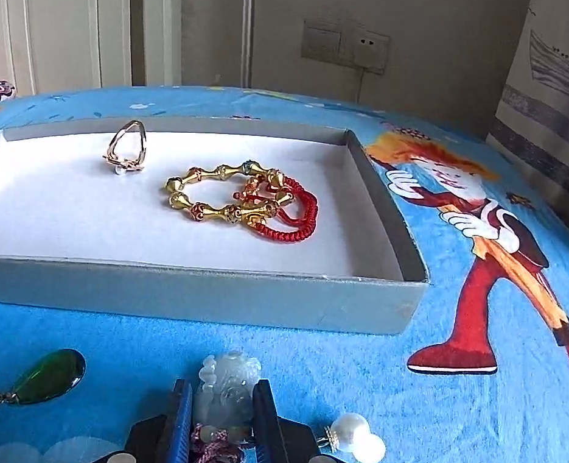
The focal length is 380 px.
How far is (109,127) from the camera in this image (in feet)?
0.875

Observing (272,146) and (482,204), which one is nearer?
(272,146)

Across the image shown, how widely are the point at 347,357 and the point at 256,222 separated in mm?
89

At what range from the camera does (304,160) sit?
28.7 centimetres

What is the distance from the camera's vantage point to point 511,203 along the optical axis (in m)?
0.328

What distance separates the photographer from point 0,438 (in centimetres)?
9.0

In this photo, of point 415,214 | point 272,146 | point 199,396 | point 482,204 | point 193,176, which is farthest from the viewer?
point 482,204

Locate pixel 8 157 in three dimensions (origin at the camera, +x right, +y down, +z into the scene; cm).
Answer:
(-22.3, -7.4, 24.7)

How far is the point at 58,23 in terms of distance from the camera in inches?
28.52

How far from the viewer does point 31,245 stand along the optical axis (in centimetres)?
17.6

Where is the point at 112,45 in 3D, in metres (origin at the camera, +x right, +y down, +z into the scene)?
(-0.378, -0.462, 0.751)

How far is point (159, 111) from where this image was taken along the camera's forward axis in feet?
1.267

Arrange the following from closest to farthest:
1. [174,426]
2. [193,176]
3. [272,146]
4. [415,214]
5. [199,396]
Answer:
[174,426] < [199,396] < [193,176] < [415,214] < [272,146]

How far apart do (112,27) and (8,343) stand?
850 millimetres

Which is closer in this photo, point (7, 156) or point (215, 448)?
point (215, 448)

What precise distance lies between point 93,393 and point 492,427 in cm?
16.4

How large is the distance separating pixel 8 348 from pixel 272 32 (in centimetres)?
78.2

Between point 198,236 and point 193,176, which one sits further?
point 193,176

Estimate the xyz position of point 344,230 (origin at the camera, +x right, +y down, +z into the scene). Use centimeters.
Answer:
(3.5, -0.1, 22.0)

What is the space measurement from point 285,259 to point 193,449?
0.367ft

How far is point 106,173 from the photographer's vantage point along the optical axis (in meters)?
0.245

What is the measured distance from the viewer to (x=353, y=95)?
774 millimetres

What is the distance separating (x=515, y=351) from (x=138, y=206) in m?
0.231
